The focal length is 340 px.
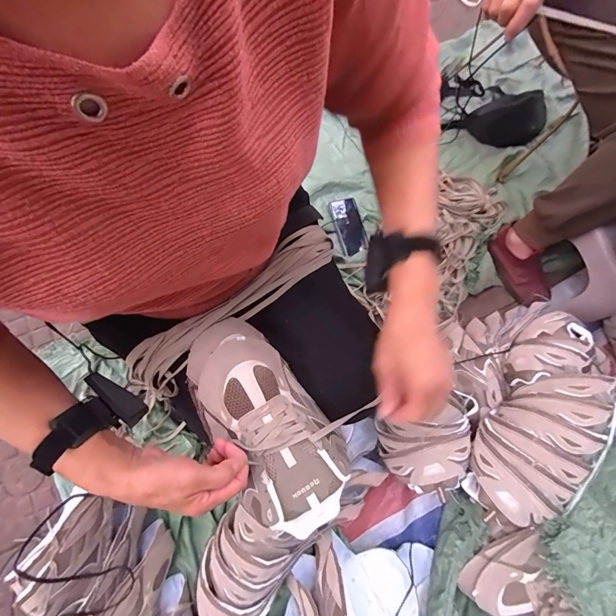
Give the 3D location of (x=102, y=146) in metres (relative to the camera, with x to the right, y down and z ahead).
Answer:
(-0.106, -0.083, 0.176)

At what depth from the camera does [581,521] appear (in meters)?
0.548

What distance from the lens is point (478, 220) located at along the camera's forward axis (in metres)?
0.875

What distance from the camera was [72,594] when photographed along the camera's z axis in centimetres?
56.1

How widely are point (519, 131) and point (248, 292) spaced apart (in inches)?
40.24

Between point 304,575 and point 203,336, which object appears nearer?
point 203,336

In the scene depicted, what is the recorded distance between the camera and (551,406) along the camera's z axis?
595mm

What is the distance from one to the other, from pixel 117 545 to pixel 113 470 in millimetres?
418

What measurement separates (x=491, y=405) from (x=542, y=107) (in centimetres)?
91.4

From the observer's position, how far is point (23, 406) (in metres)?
0.309

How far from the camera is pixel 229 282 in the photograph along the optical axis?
425 mm

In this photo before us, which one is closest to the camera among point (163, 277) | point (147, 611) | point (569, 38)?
point (163, 277)

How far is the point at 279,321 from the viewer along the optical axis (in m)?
0.456

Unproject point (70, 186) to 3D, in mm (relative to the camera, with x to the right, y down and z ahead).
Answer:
(-129, -66, 185)

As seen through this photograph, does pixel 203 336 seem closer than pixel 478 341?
Yes

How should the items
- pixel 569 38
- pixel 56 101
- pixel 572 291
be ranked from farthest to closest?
pixel 572 291, pixel 569 38, pixel 56 101

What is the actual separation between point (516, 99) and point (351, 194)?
0.591 meters

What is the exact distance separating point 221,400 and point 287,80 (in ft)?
1.033

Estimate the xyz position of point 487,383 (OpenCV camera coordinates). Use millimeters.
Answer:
(362, 151, 690)

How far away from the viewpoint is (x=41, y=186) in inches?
7.03

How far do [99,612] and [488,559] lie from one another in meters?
0.665

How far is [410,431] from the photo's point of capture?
651 millimetres

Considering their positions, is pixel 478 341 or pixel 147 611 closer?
pixel 147 611
